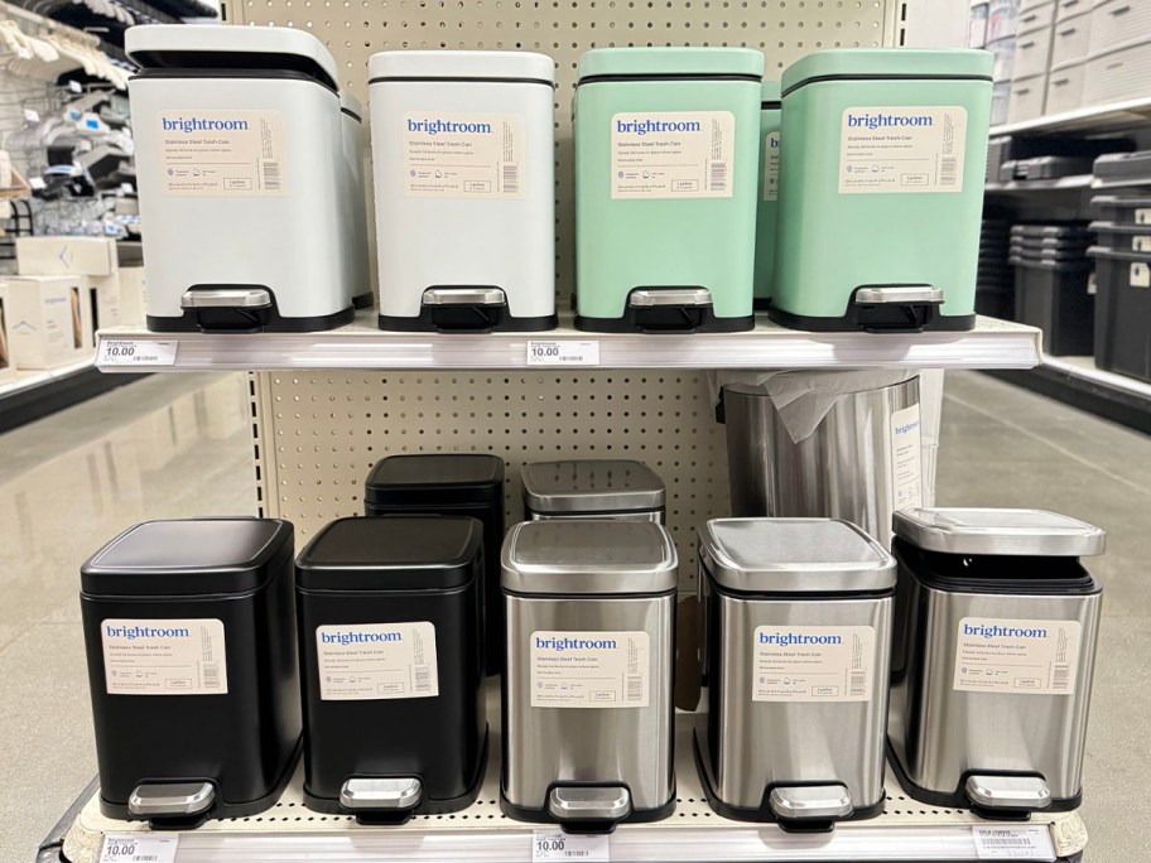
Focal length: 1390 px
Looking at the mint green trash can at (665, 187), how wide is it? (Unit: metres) 0.17 meters
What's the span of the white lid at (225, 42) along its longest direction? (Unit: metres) 0.19 meters
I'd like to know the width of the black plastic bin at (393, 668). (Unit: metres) 0.17 meters
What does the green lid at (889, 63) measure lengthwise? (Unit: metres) 0.19 meters
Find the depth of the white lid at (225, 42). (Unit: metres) 1.25 meters
